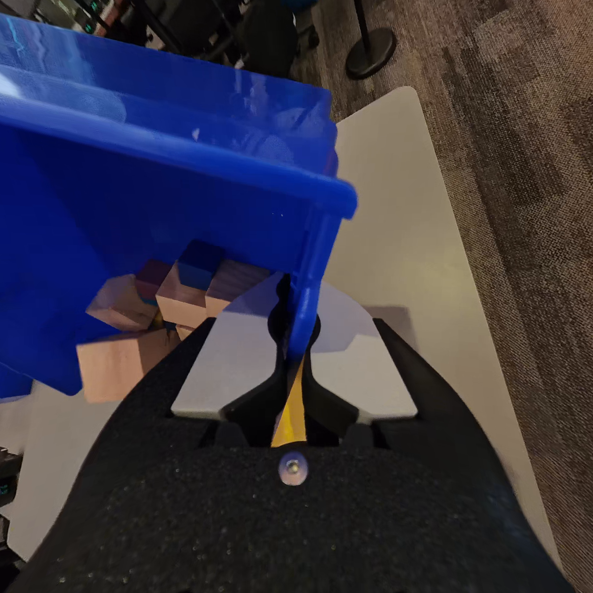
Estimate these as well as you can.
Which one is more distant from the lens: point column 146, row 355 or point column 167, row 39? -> Point column 167, row 39.
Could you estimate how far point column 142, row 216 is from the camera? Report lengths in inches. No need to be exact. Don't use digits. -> Seven inches.
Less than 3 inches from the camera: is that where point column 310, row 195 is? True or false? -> True.
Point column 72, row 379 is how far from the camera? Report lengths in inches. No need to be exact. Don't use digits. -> Nine inches.
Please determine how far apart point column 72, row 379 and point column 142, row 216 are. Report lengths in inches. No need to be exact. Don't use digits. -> Seven inches.
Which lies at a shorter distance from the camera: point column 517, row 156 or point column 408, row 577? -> Point column 408, row 577.
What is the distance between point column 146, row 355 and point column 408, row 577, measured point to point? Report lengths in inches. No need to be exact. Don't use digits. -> Eight inches.
